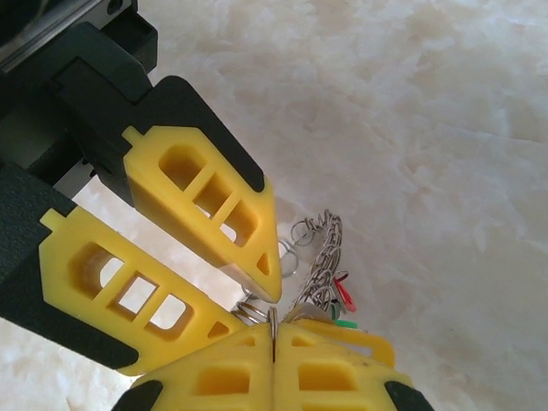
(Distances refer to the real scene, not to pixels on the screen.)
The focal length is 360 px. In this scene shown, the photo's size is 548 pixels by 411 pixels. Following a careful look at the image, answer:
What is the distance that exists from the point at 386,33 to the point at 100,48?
0.980 feet

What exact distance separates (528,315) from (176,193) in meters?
0.223

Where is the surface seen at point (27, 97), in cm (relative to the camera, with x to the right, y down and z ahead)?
(-5.4, -2.4, 7.7)

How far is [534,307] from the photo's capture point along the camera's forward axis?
210 mm

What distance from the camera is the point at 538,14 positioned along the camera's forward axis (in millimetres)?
295

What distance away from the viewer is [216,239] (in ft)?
0.327

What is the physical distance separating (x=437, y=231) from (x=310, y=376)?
198 millimetres

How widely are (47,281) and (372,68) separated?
0.979 ft

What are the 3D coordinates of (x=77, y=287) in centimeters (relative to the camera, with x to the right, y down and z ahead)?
(-4.6, 1.9, 8.2)

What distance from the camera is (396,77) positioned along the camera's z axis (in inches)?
11.70

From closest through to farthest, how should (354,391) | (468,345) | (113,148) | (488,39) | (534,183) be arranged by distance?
1. (354,391)
2. (113,148)
3. (468,345)
4. (534,183)
5. (488,39)

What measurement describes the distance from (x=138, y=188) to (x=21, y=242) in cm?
3.0

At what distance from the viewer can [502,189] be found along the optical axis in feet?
0.794

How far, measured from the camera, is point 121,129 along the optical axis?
0.279 ft

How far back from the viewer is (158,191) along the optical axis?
0.294 ft

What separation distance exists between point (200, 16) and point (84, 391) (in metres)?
0.362

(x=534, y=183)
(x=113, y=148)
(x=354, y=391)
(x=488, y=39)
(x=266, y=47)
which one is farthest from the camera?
(x=266, y=47)

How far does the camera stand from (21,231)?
0.244 ft

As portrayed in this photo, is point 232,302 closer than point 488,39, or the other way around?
point 232,302

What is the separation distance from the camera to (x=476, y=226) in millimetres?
235

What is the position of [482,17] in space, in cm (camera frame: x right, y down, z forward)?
(18.1, -16.3, 30.5)

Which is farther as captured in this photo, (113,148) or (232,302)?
(232,302)
